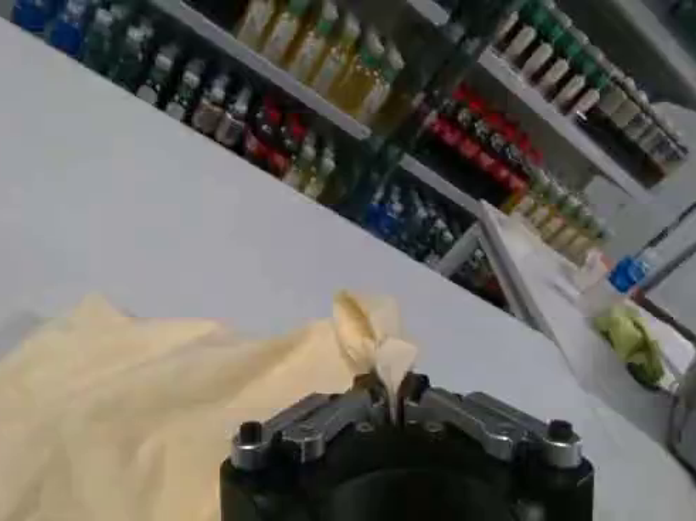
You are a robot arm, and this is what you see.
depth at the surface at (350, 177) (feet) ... 4.6
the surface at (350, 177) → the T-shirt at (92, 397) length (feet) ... 3.9
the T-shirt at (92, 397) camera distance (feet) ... 0.8
